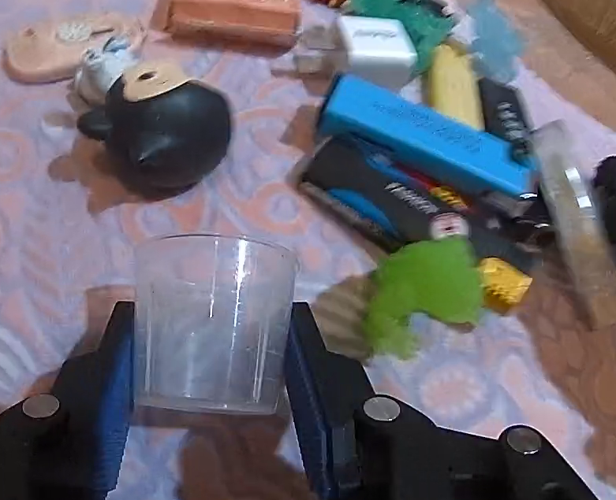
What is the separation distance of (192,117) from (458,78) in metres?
0.13

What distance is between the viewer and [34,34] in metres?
0.16

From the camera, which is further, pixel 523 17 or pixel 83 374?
pixel 523 17

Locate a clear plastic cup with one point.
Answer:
[214, 320]

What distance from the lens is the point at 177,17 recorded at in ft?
0.58

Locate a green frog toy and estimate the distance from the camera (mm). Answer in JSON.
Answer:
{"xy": [427, 289], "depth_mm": 113}

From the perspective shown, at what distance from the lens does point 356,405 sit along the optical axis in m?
0.09

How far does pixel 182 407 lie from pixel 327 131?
0.10 m

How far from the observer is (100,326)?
119 millimetres

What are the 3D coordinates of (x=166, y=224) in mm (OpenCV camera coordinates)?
(-42, -7, 140)

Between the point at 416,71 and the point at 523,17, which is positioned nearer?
the point at 416,71

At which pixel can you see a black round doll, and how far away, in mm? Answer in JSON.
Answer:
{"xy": [167, 131], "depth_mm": 121}

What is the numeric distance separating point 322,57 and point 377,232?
83 mm

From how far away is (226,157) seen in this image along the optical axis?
0.519 ft

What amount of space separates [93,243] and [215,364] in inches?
2.21

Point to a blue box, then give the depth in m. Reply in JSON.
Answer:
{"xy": [427, 135], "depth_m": 0.156}

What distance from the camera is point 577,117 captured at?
9.07 inches

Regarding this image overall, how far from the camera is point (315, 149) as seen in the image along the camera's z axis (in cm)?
16.8

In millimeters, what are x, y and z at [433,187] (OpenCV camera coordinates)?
(43, -20, 159)

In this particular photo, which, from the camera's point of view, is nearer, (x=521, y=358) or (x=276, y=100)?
(x=521, y=358)

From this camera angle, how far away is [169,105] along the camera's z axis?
12.2 centimetres
